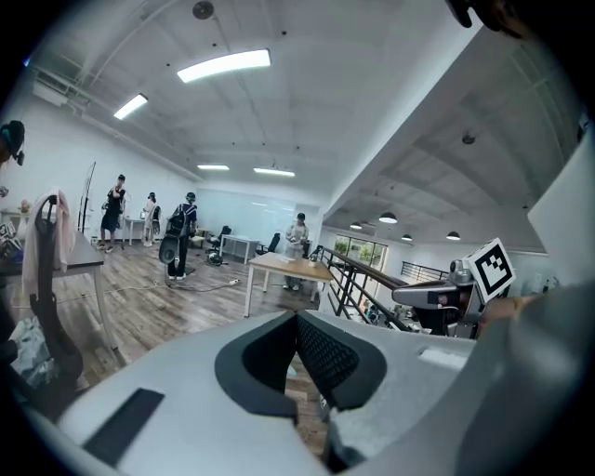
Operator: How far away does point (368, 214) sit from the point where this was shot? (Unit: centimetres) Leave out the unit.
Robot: 632.9
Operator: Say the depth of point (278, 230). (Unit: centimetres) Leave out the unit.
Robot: 507.2
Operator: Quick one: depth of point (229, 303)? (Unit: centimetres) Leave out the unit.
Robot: 185.6
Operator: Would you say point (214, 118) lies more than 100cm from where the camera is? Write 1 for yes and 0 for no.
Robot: 1
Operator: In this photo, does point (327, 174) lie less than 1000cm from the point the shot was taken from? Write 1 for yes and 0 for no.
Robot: 1
